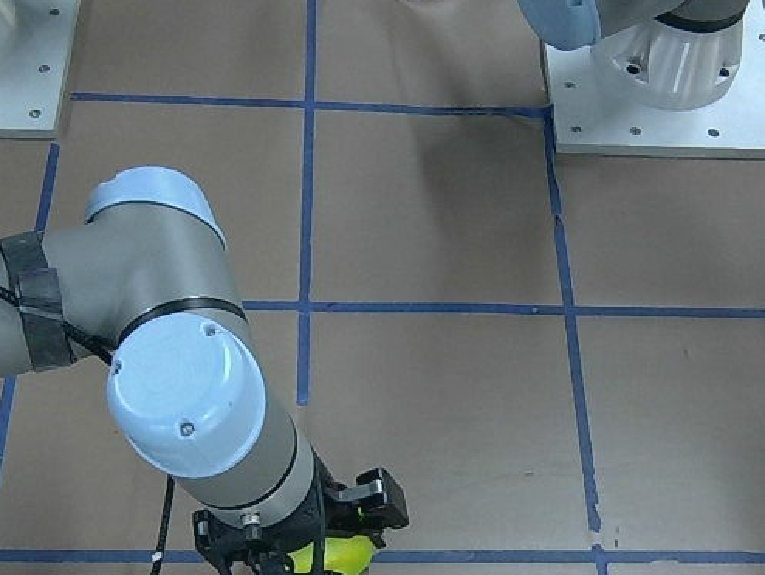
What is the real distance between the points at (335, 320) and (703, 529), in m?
0.360
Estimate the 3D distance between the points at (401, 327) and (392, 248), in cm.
8.7
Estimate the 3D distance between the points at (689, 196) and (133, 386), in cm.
68.5
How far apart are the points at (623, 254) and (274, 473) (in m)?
0.527
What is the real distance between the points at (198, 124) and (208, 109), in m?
0.024
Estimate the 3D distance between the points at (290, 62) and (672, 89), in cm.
38.8
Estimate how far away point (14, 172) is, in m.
1.036
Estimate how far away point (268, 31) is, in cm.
114.6
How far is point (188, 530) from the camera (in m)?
0.862
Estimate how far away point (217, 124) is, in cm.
107.2
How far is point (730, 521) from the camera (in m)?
0.887
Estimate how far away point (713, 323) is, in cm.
98.5
